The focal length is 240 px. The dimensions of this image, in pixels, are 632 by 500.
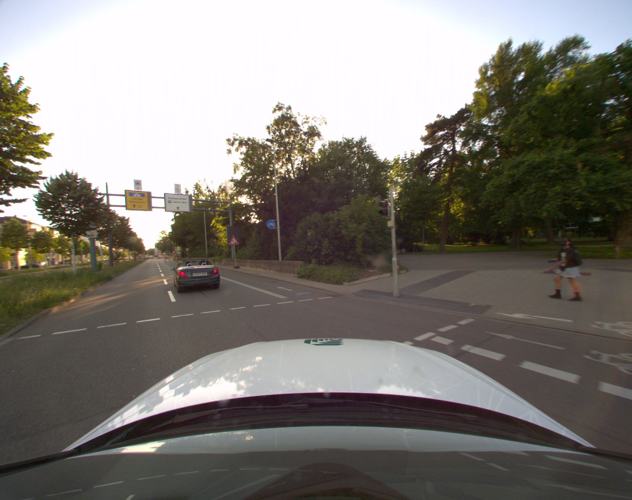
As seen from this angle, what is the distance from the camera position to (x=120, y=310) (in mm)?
7223

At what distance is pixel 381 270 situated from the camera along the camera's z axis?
1198 centimetres

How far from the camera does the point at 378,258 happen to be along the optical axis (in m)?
12.9

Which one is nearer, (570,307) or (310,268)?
(570,307)

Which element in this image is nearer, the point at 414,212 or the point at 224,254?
the point at 414,212

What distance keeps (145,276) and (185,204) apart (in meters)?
7.53

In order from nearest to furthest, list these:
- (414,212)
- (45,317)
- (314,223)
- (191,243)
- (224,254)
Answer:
1. (45,317)
2. (314,223)
3. (414,212)
4. (224,254)
5. (191,243)

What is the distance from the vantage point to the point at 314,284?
10806mm

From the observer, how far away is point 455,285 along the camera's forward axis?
28.0ft

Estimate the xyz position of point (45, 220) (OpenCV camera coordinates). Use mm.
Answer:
(-16659, -1701, 14351)

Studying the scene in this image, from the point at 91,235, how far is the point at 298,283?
18762 millimetres

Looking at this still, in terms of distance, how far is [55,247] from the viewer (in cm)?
4200

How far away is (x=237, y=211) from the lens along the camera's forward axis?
25.3 metres

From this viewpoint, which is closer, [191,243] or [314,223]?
[314,223]

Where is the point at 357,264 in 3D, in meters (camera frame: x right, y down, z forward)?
(2.01, 0.84, 13.01)

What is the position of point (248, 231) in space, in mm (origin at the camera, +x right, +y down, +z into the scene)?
(-8112, -1896, 26601)

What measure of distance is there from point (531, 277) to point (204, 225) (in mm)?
40620

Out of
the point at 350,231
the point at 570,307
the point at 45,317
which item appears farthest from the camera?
the point at 350,231

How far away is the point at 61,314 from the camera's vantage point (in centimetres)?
701

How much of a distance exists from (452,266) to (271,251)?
1260 centimetres

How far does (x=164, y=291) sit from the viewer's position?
1059 centimetres

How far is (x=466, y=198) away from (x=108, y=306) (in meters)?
37.2

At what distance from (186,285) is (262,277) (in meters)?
5.63
